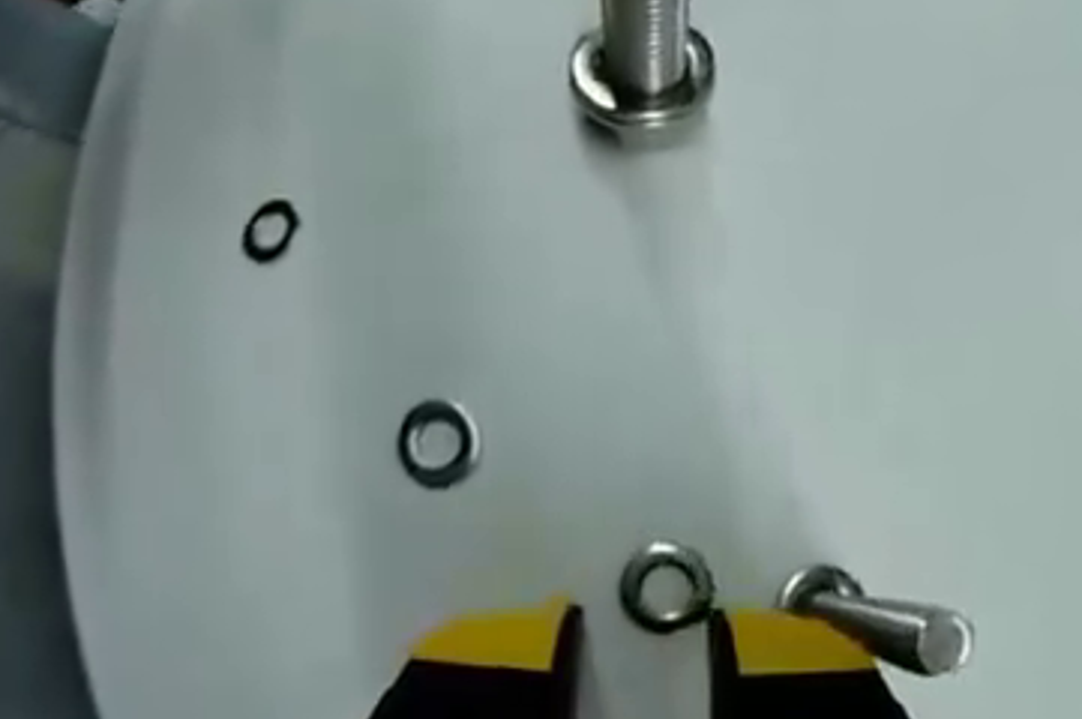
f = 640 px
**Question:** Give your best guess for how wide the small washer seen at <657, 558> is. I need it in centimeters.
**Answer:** 1.9

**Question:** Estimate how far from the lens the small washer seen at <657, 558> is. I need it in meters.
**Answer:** 0.126

